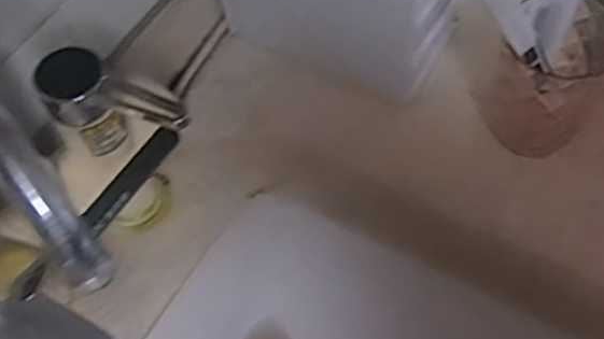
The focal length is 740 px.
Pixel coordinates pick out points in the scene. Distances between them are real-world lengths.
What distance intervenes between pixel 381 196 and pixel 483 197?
75 mm

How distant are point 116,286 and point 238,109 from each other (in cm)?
17.3

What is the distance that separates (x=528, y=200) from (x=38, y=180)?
371 millimetres

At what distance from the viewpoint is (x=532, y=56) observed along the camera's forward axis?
0.49 m

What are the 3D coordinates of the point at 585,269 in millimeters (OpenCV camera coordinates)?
(196, 69, 504)

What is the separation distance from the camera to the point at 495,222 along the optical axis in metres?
0.53

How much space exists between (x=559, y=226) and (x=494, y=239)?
0.05 meters

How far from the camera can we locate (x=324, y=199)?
553 millimetres

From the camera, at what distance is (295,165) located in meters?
0.57

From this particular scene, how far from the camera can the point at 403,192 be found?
55.0 centimetres

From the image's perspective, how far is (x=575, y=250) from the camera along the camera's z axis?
20.11 inches

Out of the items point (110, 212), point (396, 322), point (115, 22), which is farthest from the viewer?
point (396, 322)

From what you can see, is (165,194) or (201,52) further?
(201,52)

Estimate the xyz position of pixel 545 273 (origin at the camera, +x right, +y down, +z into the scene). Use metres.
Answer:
(0.169, 0.073, 0.507)

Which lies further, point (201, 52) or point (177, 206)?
point (201, 52)

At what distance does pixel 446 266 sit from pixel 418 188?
0.207 feet

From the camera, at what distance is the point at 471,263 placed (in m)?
0.52

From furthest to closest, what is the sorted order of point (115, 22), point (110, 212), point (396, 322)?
point (396, 322)
point (115, 22)
point (110, 212)

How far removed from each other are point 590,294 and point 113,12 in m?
0.39

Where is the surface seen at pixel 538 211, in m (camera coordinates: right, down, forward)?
(0.172, 0.031, 0.530)

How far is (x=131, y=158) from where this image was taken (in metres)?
0.49

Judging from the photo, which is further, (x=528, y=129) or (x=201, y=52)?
(x=201, y=52)

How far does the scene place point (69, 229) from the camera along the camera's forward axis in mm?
284
